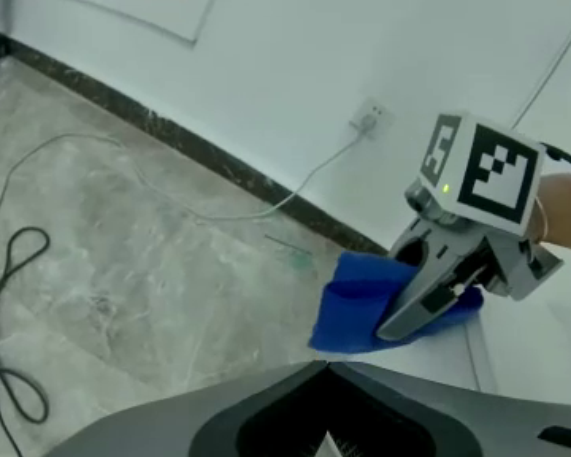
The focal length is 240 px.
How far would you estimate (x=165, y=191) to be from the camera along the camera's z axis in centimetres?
67.6

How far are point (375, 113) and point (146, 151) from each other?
70.7cm

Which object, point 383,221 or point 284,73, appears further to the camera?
point 383,221

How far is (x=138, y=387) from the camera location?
36.4 cm

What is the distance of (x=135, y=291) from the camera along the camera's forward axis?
477mm

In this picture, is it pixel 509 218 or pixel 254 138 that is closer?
pixel 509 218

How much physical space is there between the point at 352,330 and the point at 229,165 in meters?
0.71

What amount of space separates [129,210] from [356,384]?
680 millimetres

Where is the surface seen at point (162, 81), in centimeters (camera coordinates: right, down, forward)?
(-39.6, -46.3, 67.4)

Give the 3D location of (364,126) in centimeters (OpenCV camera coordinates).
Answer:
(20.8, -28.5, 61.0)

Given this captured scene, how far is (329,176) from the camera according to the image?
73.0 cm

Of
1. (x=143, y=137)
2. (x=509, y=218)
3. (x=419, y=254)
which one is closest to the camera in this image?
(x=509, y=218)

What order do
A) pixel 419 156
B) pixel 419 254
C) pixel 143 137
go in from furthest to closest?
pixel 143 137 → pixel 419 156 → pixel 419 254

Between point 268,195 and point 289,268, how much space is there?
265 mm

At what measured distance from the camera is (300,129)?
666 mm

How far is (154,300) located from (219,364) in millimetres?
194

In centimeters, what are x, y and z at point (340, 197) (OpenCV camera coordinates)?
(17.6, -10.3, 76.2)

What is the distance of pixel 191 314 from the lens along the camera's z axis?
50.1 centimetres

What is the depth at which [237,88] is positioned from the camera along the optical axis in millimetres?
639

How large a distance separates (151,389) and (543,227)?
60.5cm

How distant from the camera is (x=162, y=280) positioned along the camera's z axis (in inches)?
20.53

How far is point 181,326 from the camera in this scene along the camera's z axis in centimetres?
47.6

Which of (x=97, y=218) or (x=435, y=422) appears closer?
(x=435, y=422)
